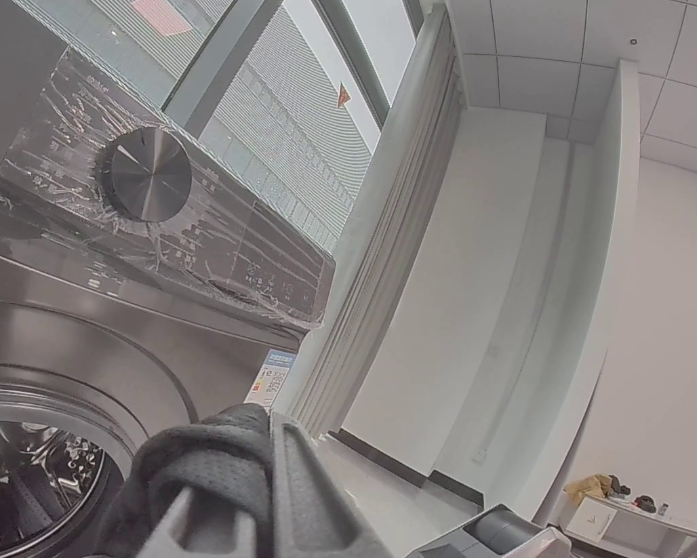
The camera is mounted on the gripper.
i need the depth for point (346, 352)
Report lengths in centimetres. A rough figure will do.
205
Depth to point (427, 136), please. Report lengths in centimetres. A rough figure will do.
219
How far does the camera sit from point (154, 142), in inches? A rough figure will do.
7
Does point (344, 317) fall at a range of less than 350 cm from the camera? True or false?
True.
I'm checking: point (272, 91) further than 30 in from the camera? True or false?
True.
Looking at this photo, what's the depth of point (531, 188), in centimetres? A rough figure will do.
257
